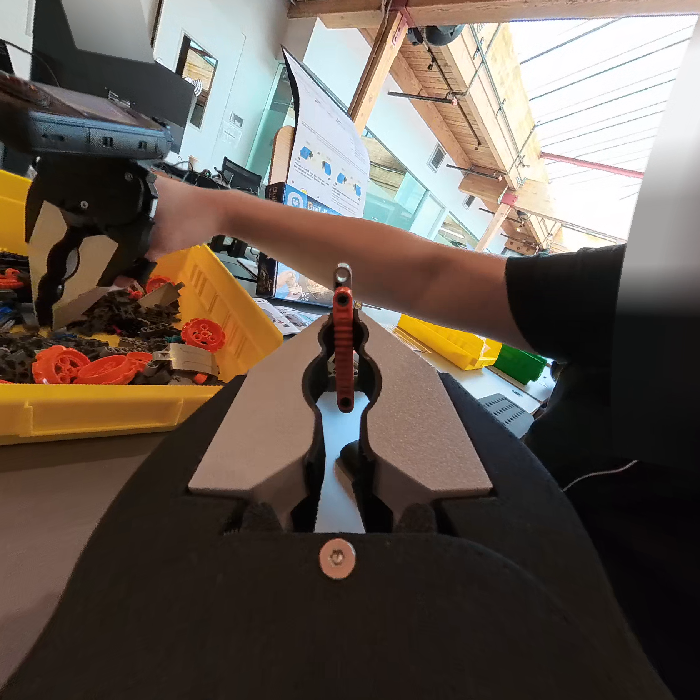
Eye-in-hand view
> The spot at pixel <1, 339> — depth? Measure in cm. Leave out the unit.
23.8
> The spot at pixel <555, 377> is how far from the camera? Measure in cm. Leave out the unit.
151.9
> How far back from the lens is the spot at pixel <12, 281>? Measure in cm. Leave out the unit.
28.7
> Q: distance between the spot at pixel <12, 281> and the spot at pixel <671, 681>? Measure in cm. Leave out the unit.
59.4
